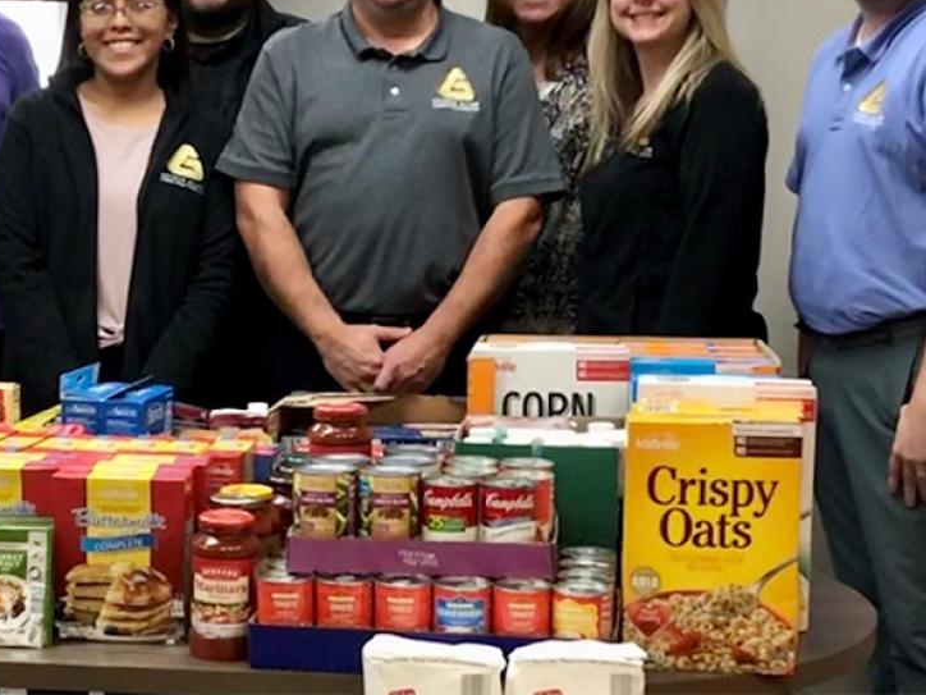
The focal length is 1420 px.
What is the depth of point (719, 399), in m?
1.746
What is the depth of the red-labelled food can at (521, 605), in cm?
160.8
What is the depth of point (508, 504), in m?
1.647
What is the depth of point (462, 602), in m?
1.613
